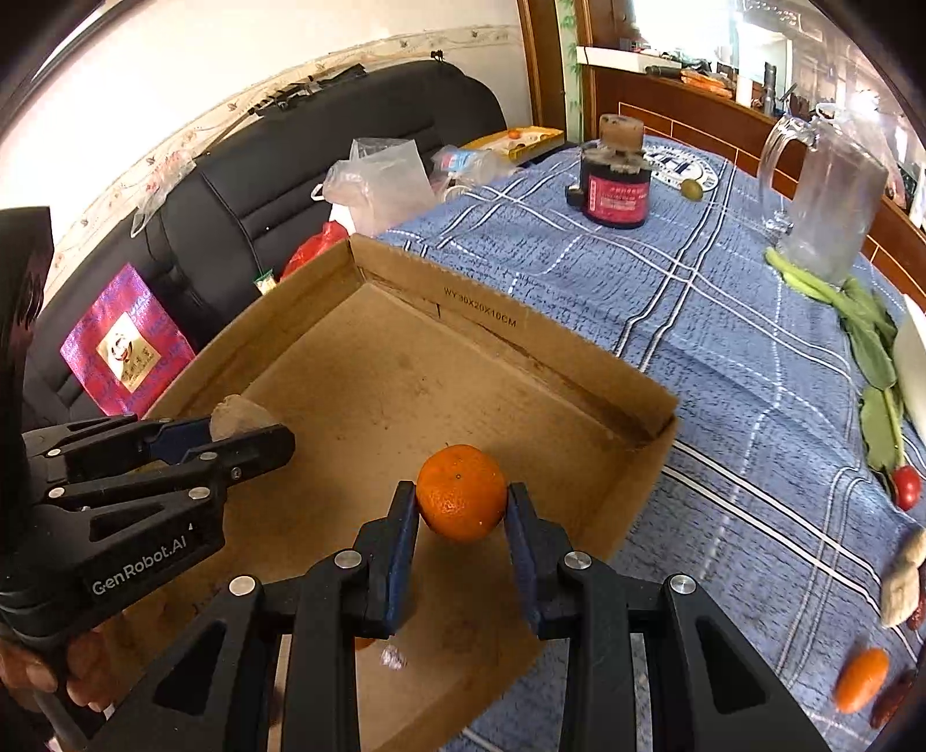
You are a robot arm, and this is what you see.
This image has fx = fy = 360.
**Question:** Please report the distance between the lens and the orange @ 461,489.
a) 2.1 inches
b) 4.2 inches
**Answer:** b

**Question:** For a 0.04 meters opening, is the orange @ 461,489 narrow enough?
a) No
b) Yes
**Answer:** b

